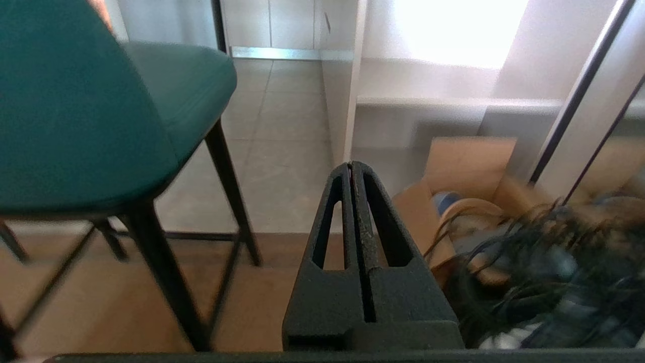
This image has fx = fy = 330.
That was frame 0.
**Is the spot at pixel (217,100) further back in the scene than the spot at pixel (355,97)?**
no

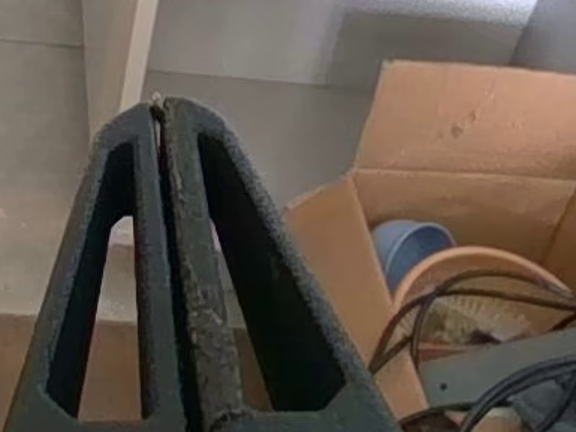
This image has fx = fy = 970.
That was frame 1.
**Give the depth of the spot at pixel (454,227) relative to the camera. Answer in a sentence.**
The distance between the lens and the spot at pixel (454,227) is 1059 millimeters.

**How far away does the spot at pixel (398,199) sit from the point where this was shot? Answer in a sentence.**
The distance between the lens and the spot at pixel (398,199) is 1023 millimeters.

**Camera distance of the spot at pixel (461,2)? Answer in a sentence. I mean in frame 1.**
The depth at the spot at pixel (461,2) is 1307 millimeters.

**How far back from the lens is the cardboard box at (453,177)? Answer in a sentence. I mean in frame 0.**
The estimated depth of the cardboard box at (453,177) from the camera is 950 millimeters.

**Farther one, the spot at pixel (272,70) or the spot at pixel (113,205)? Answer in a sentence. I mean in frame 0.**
Ranking the spot at pixel (272,70) and the spot at pixel (113,205) by depth, the farther comes out as the spot at pixel (272,70).

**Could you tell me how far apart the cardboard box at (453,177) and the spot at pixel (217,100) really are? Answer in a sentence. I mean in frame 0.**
From the cardboard box at (453,177) to the spot at pixel (217,100) it is 713 millimeters.

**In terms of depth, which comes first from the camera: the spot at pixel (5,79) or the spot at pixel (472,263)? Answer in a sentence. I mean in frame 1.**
Between the spot at pixel (5,79) and the spot at pixel (472,263), the one closer to the camera is the spot at pixel (472,263).

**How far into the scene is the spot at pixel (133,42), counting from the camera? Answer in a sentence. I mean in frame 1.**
The spot at pixel (133,42) has a depth from the camera of 849 millimeters.

